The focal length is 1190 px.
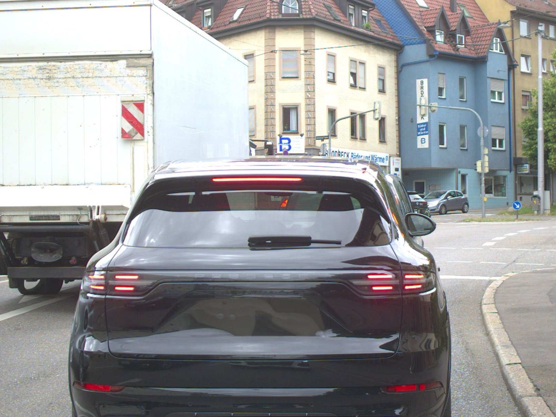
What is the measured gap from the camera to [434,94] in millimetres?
77828

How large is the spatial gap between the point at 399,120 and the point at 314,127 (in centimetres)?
1047

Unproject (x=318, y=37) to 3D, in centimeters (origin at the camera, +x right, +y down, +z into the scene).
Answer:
(233, -985, 6908)

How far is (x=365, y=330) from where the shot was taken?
18.3ft

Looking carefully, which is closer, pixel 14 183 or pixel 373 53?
pixel 14 183

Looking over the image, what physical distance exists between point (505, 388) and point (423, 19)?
7139 centimetres

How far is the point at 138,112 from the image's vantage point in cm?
1317

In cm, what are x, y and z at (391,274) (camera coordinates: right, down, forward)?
(52, 30, 553)

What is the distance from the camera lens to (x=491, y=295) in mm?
15460

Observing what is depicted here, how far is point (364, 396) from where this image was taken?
558cm

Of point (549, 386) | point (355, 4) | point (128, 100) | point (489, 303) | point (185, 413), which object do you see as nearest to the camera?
point (185, 413)

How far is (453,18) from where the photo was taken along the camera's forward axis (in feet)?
259

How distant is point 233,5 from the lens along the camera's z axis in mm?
73786

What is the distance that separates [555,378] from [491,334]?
2.83 metres

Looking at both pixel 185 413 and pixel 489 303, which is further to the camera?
pixel 489 303

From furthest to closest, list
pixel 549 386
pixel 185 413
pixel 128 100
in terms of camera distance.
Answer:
pixel 128 100
pixel 549 386
pixel 185 413

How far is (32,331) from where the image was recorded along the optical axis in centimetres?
1211

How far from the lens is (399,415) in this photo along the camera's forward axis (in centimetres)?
556

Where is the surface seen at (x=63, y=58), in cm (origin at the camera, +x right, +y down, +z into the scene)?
(-240, -167, 1333)

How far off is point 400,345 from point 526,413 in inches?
102

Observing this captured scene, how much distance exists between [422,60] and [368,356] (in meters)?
74.0

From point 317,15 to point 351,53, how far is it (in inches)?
171

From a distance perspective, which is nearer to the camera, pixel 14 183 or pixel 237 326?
pixel 237 326
